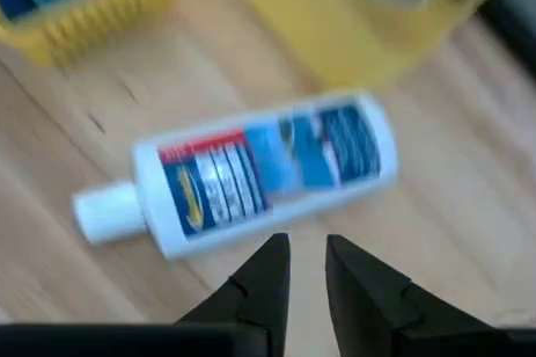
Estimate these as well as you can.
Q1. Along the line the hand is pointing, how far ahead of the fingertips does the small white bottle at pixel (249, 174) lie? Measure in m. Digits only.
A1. 0.095

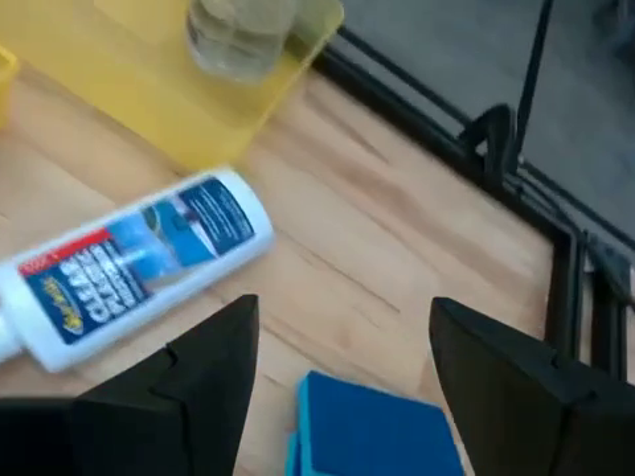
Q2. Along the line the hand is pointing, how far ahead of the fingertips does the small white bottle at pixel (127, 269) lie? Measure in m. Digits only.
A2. 0.118

